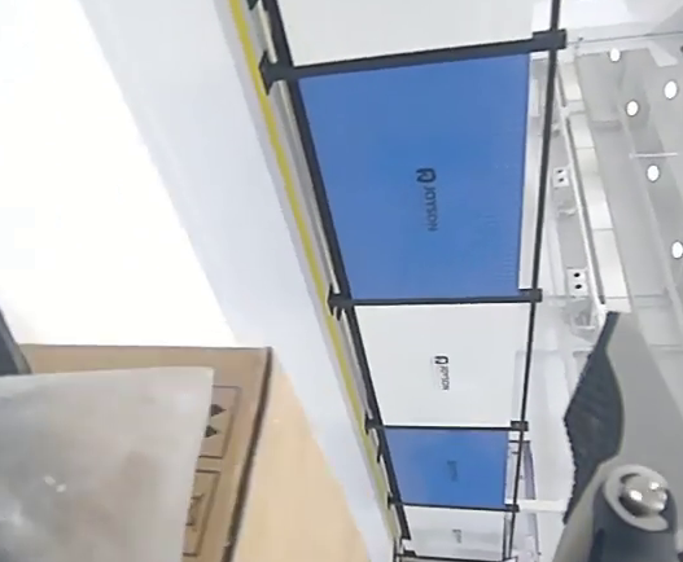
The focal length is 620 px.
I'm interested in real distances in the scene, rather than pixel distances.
[INFO] point [354, 254]–point [112, 31] distance: 1.88 m
[INFO] nearer item, point [21, 126] vs point [331, 79]: point [21, 126]
[INFO] point [354, 254] vs point [424, 16] depth delta: 0.92 m
[INFO] point [376, 89] behind point [112, 31] (depth): 1.01 m
[INFO] camera-to-point [490, 148] distance: 2.64 m
[INFO] distance from point [331, 79] to point [376, 89]: 0.19 m
